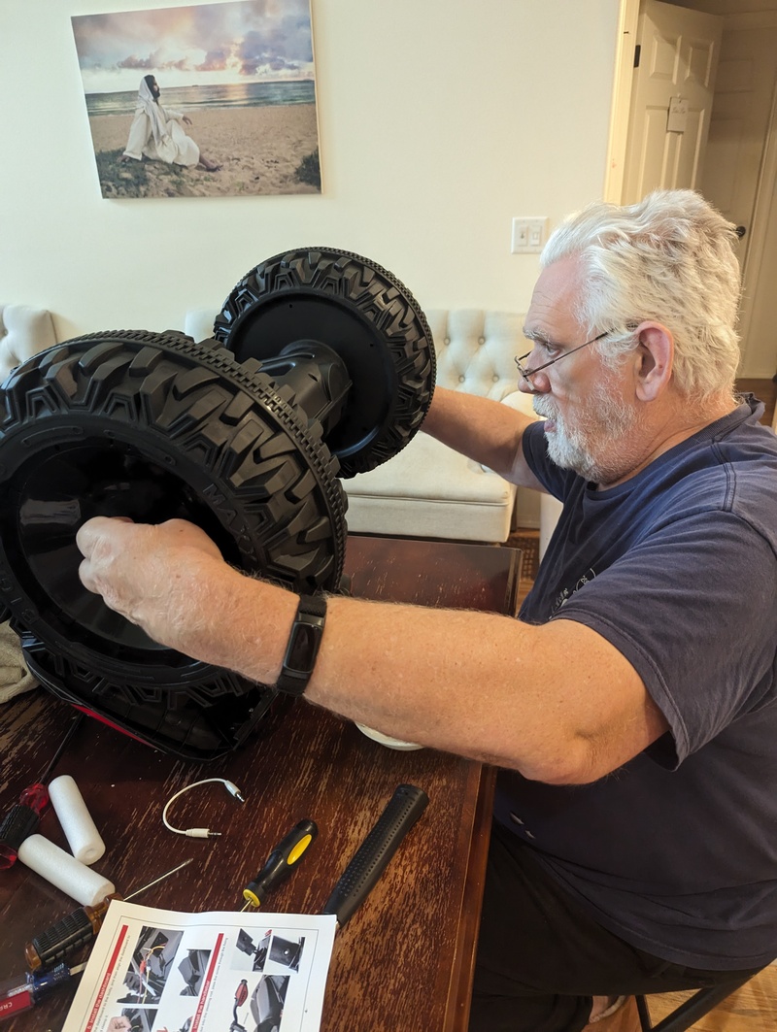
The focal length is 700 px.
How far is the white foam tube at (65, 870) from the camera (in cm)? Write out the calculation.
Edges: (22, 843), (105, 898)
Actual span across the line of sight ≈ 9.8 cm
Apparent span = √((105 - 22)² + (898 - 843)²) = 100 px
Distance = focal length · actual span / apparent span = 700 · 9.8 / 100 = 68.6 cm
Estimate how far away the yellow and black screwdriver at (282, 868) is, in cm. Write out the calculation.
Edges: (316, 825), (241, 909)
Actual span across the line of sight ≈ 11.1 cm
Apparent span = √((316 - 241)² + (909 - 825)²) = 113 px
Distance = focal length · actual span / apparent span = 700 · 11.1 / 113 = 68.8 cm
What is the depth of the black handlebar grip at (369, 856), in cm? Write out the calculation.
Edges: (421, 789), (336, 923)
Actual span across the line of sight ≈ 15.9 cm
Apparent span = √((421 - 336)² + (923 - 789)²) = 159 px
Distance = focal length · actual span / apparent span = 700 · 15.9 / 159 = 70.0 cm
